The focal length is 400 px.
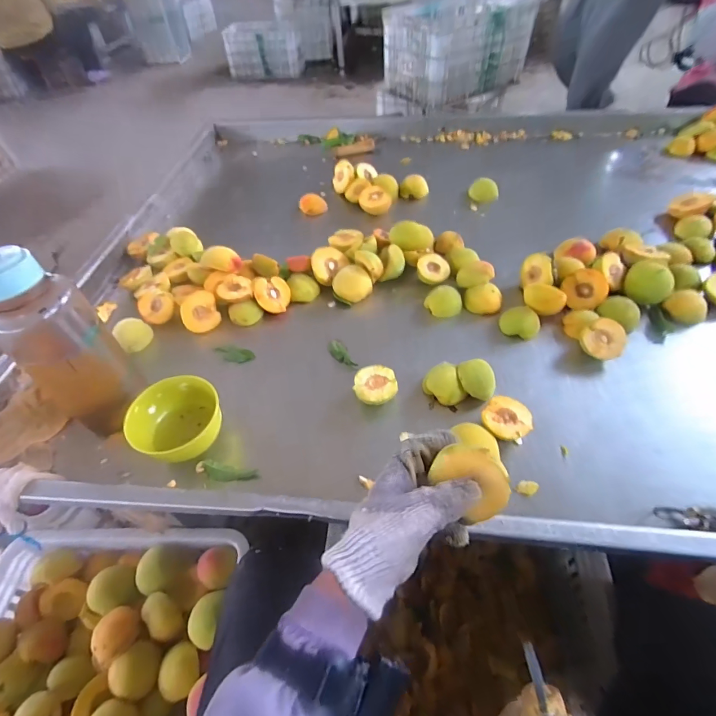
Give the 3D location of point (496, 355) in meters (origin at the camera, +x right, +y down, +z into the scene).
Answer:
(0.209, -0.004, 0.608)

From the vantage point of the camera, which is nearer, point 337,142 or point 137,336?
point 137,336

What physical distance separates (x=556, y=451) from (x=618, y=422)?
10.2 centimetres

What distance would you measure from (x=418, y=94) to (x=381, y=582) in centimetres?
175.8

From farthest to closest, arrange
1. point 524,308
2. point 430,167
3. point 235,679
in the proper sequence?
point 430,167
point 524,308
point 235,679

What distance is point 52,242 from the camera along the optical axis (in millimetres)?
1524

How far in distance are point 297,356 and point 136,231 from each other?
478 mm

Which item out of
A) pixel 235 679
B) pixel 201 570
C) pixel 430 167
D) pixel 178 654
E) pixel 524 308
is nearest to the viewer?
pixel 235 679

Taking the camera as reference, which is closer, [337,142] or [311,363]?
[311,363]

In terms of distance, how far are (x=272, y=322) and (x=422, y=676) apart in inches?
22.01

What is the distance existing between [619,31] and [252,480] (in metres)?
1.737

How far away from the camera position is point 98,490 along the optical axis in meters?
0.437

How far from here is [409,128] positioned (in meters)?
1.667

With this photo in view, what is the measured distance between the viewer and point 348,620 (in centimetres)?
28.5

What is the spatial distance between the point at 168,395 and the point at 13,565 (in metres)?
0.343

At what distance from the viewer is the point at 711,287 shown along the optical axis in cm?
62.0

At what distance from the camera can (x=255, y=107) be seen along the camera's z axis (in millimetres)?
2352

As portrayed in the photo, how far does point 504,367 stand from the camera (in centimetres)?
58.9

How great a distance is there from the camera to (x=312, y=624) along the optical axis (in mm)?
270

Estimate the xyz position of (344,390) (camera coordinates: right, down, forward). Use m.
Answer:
(-0.020, 0.048, 0.590)

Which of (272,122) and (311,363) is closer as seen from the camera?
(311,363)

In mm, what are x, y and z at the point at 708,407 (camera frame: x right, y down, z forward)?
(466, 66, 540)

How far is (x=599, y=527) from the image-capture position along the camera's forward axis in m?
0.387
